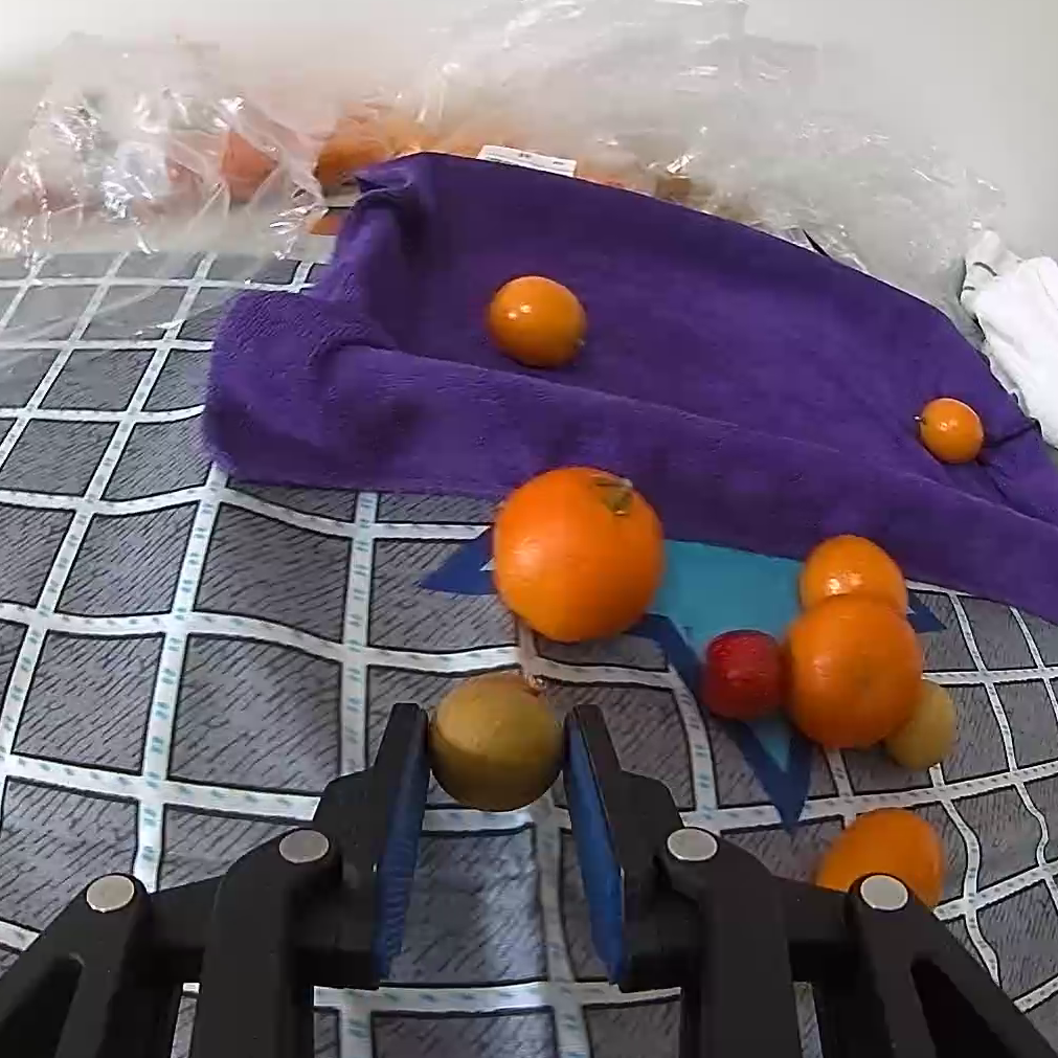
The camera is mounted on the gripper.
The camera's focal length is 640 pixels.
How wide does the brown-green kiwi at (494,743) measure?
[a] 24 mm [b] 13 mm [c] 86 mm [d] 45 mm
a
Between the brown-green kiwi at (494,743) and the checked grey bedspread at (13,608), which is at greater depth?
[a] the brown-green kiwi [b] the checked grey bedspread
b
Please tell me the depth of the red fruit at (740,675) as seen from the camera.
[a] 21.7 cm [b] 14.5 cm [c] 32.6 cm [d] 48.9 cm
b
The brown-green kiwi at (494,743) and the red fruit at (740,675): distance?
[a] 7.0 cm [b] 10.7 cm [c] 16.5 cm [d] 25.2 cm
a
